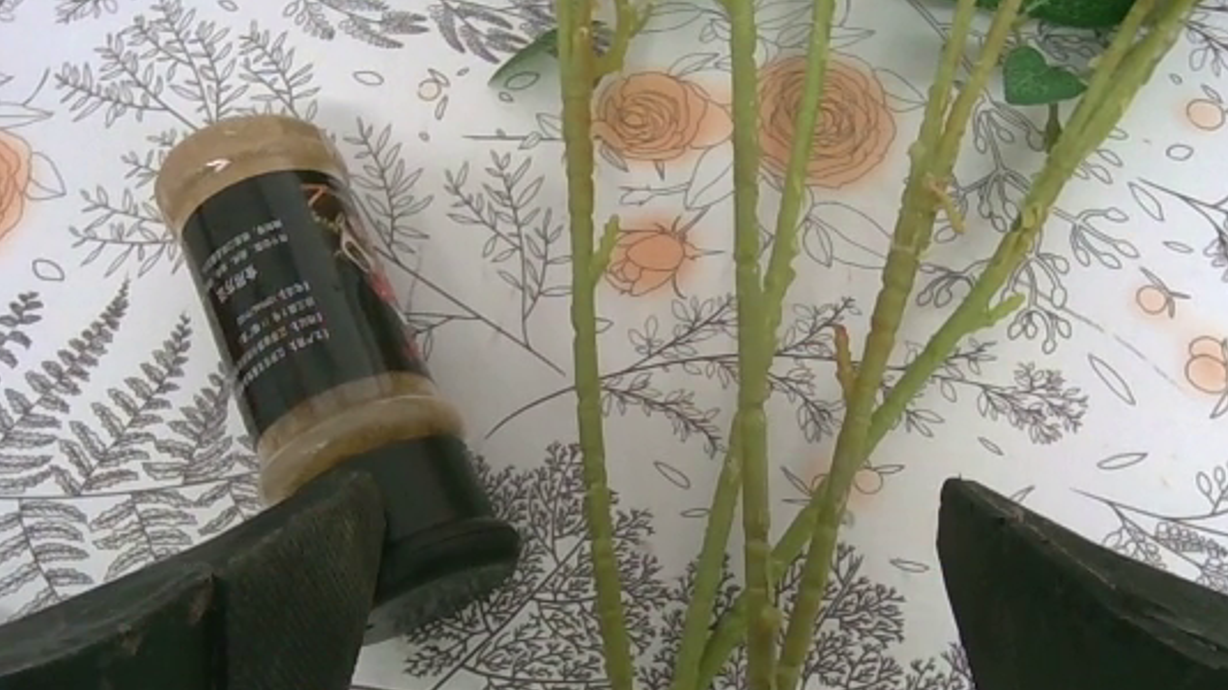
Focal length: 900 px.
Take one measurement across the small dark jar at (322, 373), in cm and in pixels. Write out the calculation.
Actual span: about 11.3 cm
Opposite edges: (208, 126), (436, 616)
Span in pixels = sqrt((436 - 208)^2 + (616 - 126)^2) = 540 px
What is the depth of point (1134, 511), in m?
0.191
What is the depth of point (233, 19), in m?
0.240
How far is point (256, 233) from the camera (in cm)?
17.9
